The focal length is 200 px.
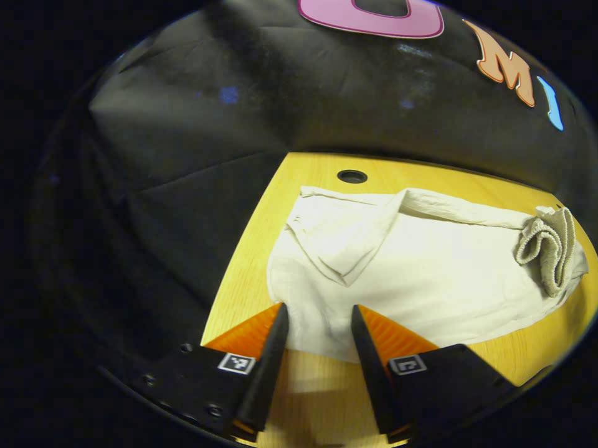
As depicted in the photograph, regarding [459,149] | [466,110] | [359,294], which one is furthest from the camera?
[459,149]

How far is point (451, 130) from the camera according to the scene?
30.2 cm

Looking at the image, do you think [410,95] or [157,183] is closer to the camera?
[410,95]

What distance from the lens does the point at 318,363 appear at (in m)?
0.113

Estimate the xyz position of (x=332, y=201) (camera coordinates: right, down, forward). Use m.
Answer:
(0.044, -0.033, 0.255)

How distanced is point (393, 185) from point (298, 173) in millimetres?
176

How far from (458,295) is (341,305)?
0.394 feet

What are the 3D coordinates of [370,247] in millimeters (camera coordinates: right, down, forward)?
(70, 27, 187)

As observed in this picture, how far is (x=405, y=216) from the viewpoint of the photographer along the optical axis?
0.225m

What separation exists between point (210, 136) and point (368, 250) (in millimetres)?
388

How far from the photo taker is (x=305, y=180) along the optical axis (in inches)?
13.31

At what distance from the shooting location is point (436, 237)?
0.644ft

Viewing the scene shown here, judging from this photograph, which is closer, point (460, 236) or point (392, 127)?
point (460, 236)

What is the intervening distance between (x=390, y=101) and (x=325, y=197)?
278 millimetres

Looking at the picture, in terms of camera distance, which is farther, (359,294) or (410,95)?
(410,95)

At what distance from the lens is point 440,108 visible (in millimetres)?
272

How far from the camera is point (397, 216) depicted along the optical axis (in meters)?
0.226

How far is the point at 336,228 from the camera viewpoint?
215 mm

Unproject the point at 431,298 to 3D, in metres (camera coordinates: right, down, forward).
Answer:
(0.119, 0.078, 0.139)

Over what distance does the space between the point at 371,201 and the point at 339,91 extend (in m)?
0.268

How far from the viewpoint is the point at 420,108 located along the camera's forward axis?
0.289 metres

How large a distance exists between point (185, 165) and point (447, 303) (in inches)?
20.66

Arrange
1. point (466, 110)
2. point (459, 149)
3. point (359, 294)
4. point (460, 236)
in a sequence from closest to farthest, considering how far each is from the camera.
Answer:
point (359, 294) → point (460, 236) → point (466, 110) → point (459, 149)
